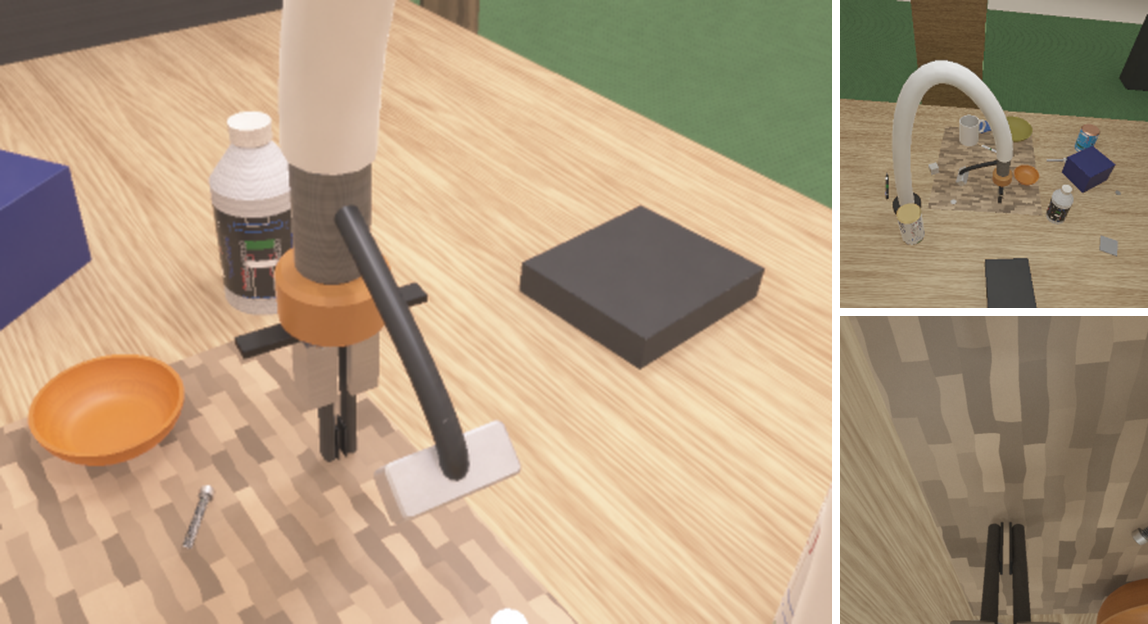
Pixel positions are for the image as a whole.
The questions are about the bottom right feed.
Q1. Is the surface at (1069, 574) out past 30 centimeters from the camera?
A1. no

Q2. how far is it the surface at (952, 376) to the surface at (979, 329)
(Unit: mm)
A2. 20 millimeters

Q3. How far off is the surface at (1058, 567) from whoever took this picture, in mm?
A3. 179 millimeters

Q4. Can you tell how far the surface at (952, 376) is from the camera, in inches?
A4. 3.7 inches

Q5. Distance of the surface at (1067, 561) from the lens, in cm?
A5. 17.3 centimeters

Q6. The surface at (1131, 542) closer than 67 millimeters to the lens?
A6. no

